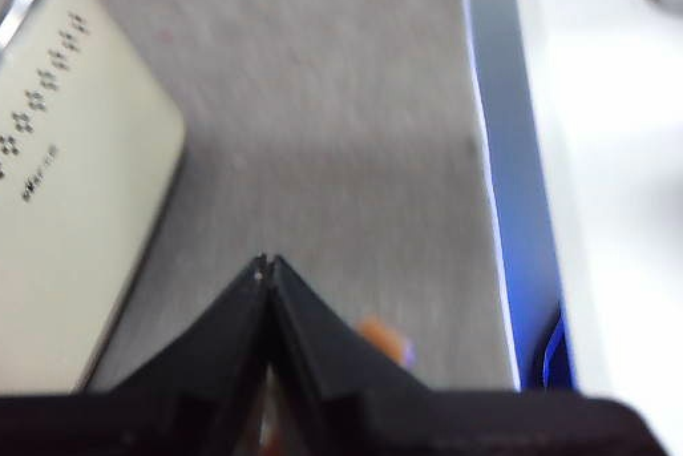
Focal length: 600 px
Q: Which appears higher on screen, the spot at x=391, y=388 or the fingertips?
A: the fingertips
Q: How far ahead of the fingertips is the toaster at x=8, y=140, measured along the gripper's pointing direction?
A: ~15.4 centimetres
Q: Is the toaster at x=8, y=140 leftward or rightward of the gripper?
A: left
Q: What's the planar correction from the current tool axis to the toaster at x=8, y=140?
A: left 12.2 centimetres; down 2.2 centimetres
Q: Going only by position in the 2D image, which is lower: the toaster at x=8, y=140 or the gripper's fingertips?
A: the gripper's fingertips
